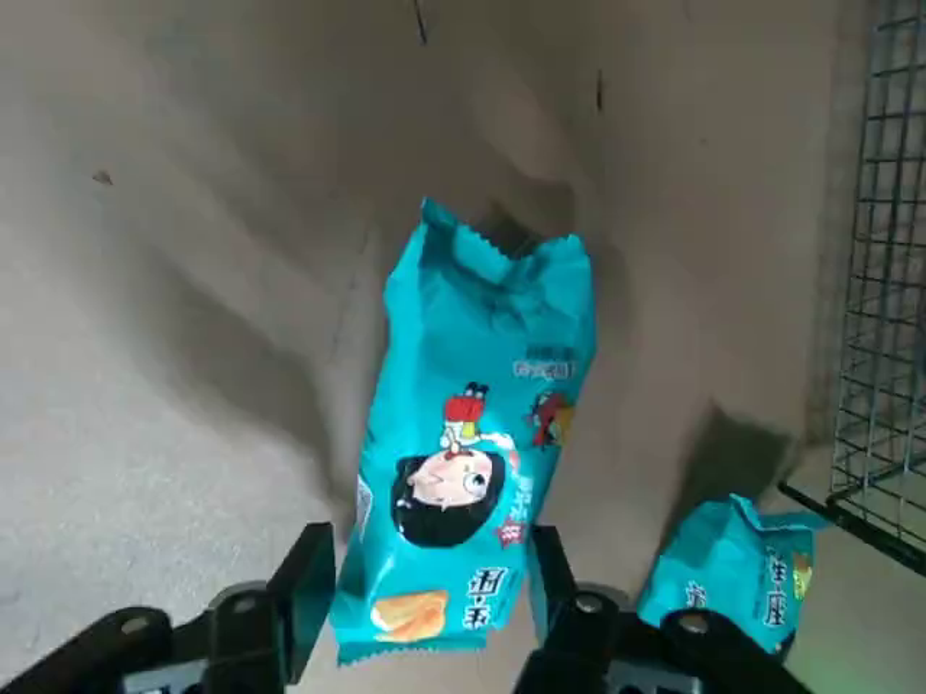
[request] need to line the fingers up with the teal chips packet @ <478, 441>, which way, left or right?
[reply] To reach the teal chips packet @ <478, 441>, the hand has to go right.
